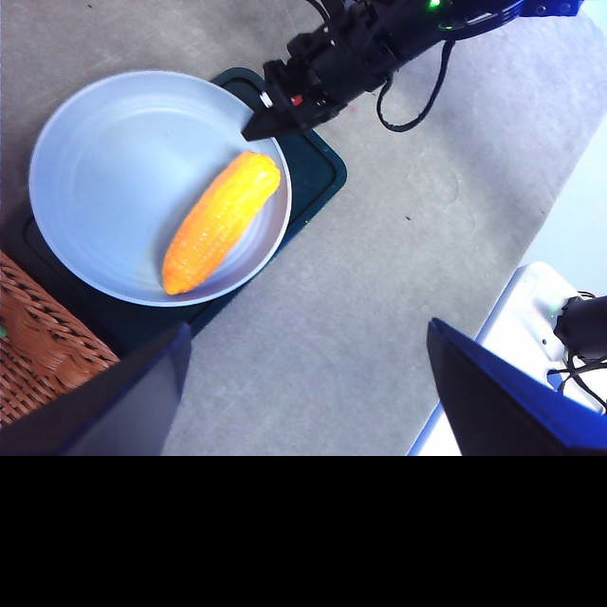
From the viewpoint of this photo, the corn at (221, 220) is 0.34 metres away.
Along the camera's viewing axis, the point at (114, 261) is 0.34 metres out.
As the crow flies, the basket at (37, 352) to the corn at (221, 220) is 0.15 metres.
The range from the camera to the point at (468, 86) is 0.55 metres.
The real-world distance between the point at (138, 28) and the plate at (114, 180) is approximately 0.17 metres.
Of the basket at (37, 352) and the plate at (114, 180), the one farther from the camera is the plate.
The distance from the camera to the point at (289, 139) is 0.44 metres.
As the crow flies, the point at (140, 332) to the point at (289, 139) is 0.23 metres.
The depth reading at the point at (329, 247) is 0.42 metres.
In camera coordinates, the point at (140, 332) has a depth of 0.34 metres.
